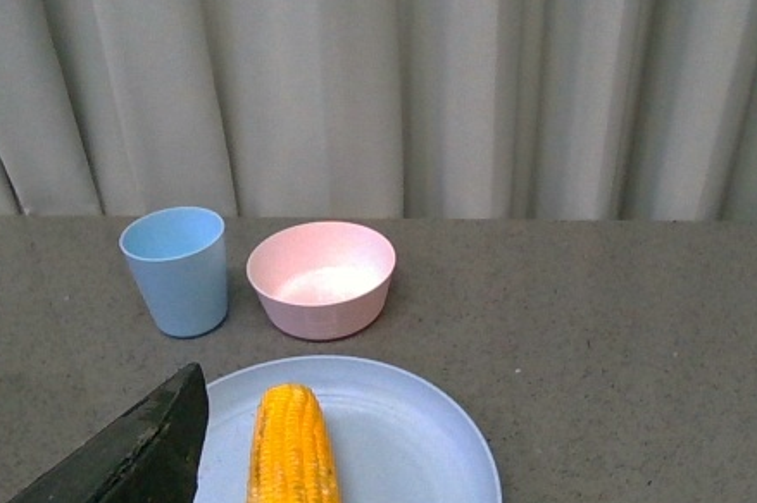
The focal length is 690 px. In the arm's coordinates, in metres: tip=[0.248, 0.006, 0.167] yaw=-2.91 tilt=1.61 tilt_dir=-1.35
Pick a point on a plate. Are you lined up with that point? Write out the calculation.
Plate: at (419, 496)
Going straight down, the gripper lands: below the picture
Offset right in the picture ≈ -0.015 m
Offset up in the picture ≈ 0.206 m
Picture right, in the arm's axes = (cos(yaw), sin(yaw)) = (cos(-2.91), sin(-2.91)) = (-0.973, -0.230)
Picture up, in the arm's axes = (-sin(yaw), cos(yaw)) = (0.230, -0.973)
Move = offset right × picture right + offset up × picture up = -0.015 × (-0.973, -0.230) + 0.206 × (0.230, -0.973) = (0.062, -0.197) m
Target = tip + move = (0.248, 0.006) + (0.062, -0.197) = (0.310, -0.191) m
Distance to move = √(0.062² + (-0.197)²) = 0.207 m
Lined up (within 0.02 m)? 0.207 ≥ 0.02, so no
